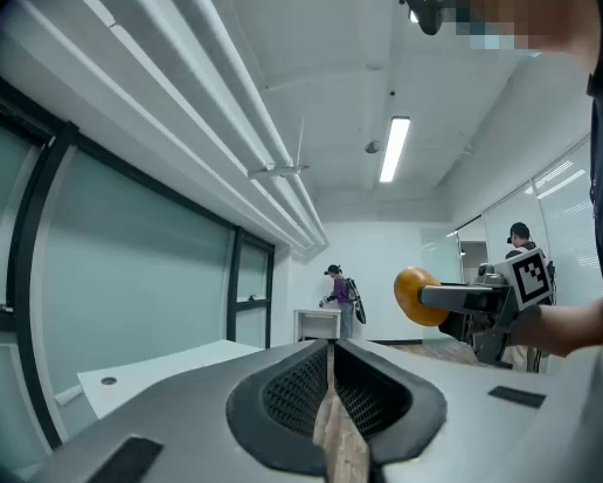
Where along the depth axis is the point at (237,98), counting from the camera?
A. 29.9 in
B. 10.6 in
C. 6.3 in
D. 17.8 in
A. 29.9 in
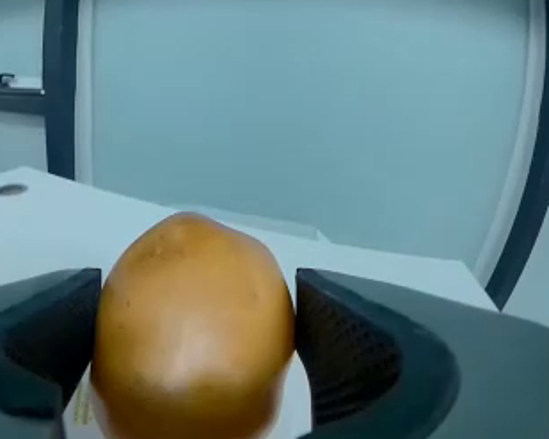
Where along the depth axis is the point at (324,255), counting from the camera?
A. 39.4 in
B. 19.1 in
B. 19.1 in
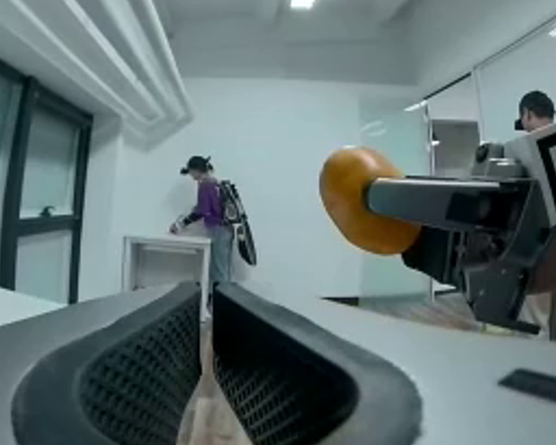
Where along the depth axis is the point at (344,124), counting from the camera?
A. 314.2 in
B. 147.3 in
B. 147.3 in
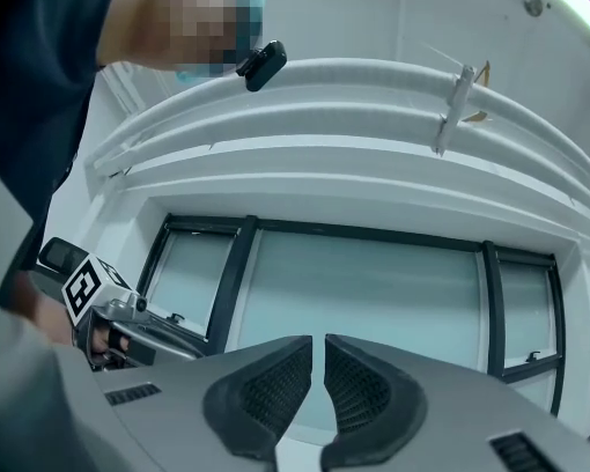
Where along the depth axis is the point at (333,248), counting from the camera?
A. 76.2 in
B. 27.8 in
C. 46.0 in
C. 46.0 in
